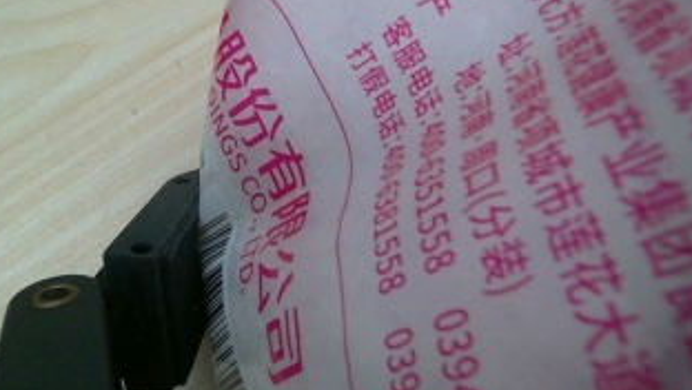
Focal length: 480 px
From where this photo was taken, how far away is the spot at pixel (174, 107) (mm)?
Around 127 mm.
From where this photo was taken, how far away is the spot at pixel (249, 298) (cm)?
It's 7.2 cm away.
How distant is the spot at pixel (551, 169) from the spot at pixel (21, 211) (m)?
Best guess: 0.113 m.
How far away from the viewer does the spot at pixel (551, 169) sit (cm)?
The depth is 4.8 cm.
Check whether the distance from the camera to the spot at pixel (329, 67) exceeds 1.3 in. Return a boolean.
True
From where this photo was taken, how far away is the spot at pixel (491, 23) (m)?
Estimated at 0.059 m.
